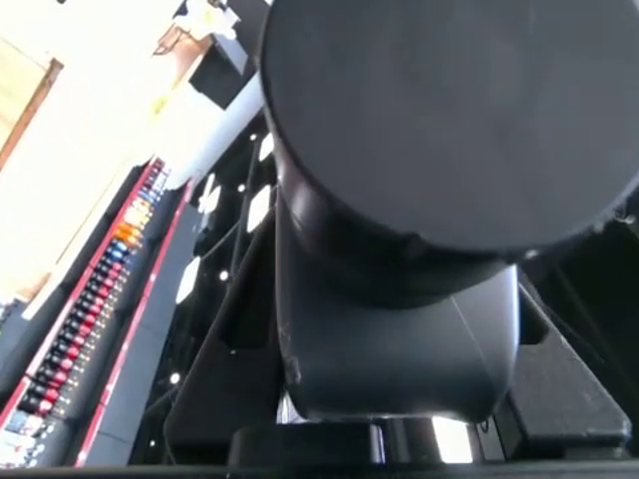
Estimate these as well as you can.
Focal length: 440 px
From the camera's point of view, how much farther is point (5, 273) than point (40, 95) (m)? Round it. 0.20 m
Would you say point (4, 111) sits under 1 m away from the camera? yes
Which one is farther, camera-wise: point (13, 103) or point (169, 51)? point (169, 51)
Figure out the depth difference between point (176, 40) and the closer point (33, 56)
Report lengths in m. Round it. 0.97 m
